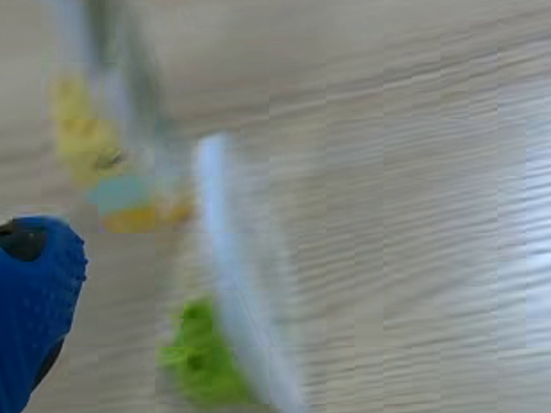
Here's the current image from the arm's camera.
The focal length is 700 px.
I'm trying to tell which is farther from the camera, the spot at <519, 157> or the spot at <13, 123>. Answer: spot at <13, 123>
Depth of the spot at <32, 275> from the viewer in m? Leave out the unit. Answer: 0.099
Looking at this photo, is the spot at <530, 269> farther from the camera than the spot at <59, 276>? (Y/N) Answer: Y
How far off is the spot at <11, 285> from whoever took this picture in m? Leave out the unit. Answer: 0.095
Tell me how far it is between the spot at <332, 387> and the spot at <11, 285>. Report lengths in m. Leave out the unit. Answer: 0.161
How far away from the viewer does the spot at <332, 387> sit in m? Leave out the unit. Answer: 0.237
